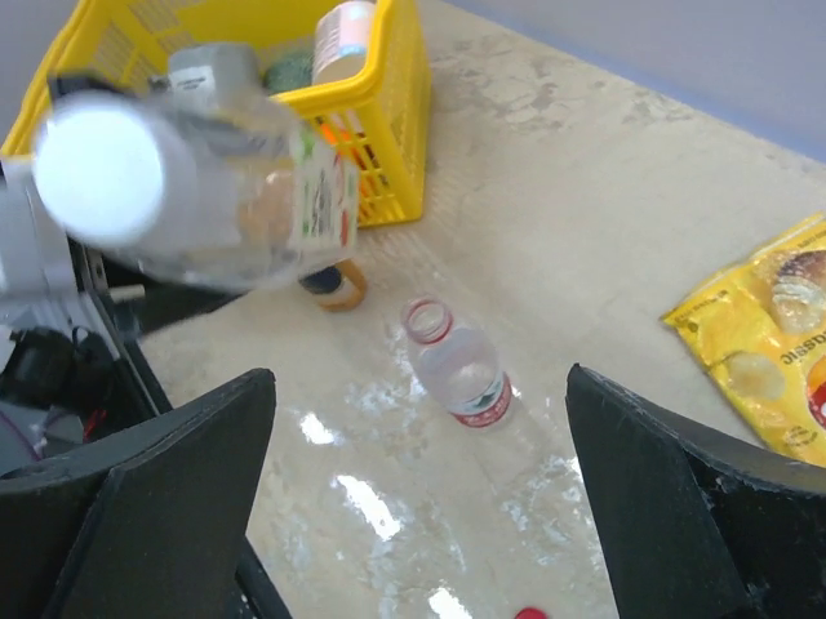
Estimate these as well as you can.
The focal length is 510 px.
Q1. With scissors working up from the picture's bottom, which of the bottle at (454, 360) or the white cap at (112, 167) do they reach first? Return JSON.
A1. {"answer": "the bottle"}

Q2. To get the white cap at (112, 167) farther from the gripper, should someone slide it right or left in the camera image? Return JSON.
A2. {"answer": "left"}

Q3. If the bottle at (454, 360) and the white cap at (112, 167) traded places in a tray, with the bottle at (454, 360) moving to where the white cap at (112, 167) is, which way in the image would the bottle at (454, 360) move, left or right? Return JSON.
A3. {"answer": "left"}

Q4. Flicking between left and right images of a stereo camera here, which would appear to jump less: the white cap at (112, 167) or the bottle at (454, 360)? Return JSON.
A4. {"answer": "the bottle"}

